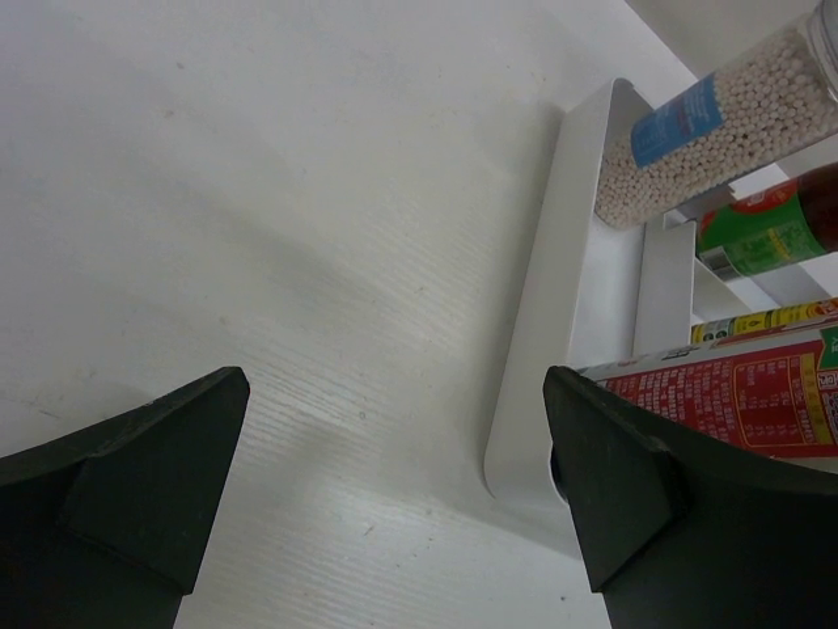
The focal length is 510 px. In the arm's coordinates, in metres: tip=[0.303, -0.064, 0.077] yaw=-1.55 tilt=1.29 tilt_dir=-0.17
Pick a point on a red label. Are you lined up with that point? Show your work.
Red label: at (766, 402)
Where the gripper would land if lowered straight down: (306, 412)
Error right in the picture ≈ 0.112 m
Error up in the picture ≈ -0.004 m
Picture right, in the arm's axes = (cos(yaw), sin(yaw)) = (cos(-1.55), sin(-1.55)) = (0.021, -1.000)
Picture up, in the arm's axes = (-sin(yaw), cos(yaw)) = (1.000, 0.021)
Move = error right × picture right + error up × picture up = 0.112 × (0.021, -1.000) + (-0.004) × (1.000, 0.021) = (-0.002, -0.112) m
Goal = tip + move = (0.303, -0.064) + (-0.002, -0.112) = (0.301, -0.176) m
Distance to move = √((-0.002)² + (-0.112)²) = 0.112 m
Lined up (within 0.02 m)? 0.112 ≥ 0.02, so no
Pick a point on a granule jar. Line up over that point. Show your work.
Granule jar: at (766, 105)
Where the gripper would land if lowered straight down: (306, 412)
Error right in the picture ≈ 0.177 m
Error up in the picture ≈ 0.146 m
Picture right, in the arm's axes = (cos(yaw), sin(yaw)) = (cos(-1.55), sin(-1.55)) = (0.021, -1.000)
Picture up, in the arm's axes = (-sin(yaw), cos(yaw)) = (1.000, 0.021)
Move = error right × picture right + error up × picture up = 0.177 × (0.021, -1.000) + 0.146 × (1.000, 0.021) = (0.150, -0.174) m
Goal = tip + move = (0.303, -0.064) + (0.150, -0.174) = (0.453, -0.238) m
Distance to move = √(0.150² + (-0.174)²) = 0.230 m
Already lined up (within 0.02 m)? 0.230 ≥ 0.02, so no
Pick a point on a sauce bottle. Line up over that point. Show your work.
Sauce bottle: at (783, 226)
Where the gripper would land if lowered straight down: (306, 412)
Error right in the picture ≈ 0.266 m
Error up in the picture ≈ 0.126 m
Picture right, in the arm's axes = (cos(yaw), sin(yaw)) = (cos(-1.55), sin(-1.55)) = (0.021, -1.000)
Picture up, in the arm's axes = (-sin(yaw), cos(yaw)) = (1.000, 0.021)
Move = error right × picture right + error up × picture up = 0.266 × (0.021, -1.000) + 0.126 × (1.000, 0.021) = (0.132, -0.263) m
Goal = tip + move = (0.303, -0.064) + (0.132, -0.263) = (0.435, -0.327) m
Distance to move = √(0.132² + (-0.263)²) = 0.294 m
Already lined up (within 0.02 m)? 0.294 ≥ 0.02, so no
